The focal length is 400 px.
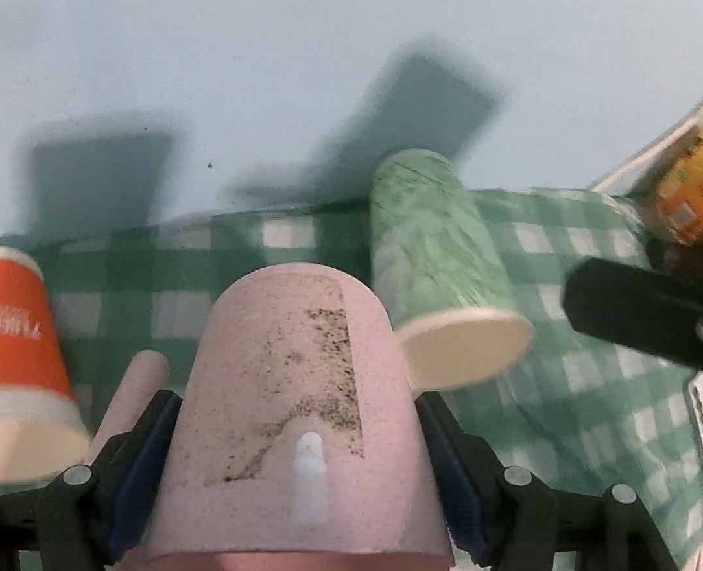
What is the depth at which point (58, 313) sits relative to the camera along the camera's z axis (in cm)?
19.3

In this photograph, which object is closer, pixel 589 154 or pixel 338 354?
pixel 338 354

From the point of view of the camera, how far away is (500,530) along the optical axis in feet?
0.207

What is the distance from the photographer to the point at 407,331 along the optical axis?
0.542 feet

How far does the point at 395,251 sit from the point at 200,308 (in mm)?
116

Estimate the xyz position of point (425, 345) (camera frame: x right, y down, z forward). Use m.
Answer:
(0.034, 0.027, 0.176)

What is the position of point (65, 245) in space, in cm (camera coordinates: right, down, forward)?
(-18.8, -2.8, 21.5)

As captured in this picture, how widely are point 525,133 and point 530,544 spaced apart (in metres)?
0.284

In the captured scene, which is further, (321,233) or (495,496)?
(321,233)

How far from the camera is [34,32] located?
10.4cm

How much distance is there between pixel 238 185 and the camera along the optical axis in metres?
0.238

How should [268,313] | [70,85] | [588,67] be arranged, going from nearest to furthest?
1. [268,313]
2. [70,85]
3. [588,67]

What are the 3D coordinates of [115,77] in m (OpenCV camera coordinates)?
(-0.107, -0.099, 0.144)

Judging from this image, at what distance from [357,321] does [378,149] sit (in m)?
0.168

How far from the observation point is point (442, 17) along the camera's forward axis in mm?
169

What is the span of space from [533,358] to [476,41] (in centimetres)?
20.5

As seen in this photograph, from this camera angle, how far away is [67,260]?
211mm

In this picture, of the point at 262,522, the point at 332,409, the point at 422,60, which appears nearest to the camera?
the point at 262,522

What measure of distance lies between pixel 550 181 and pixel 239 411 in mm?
356

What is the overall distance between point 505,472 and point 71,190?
0.249 m

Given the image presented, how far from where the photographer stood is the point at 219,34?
0.147 m

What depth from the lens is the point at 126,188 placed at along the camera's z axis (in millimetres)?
206

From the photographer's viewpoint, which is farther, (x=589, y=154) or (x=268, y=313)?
(x=589, y=154)
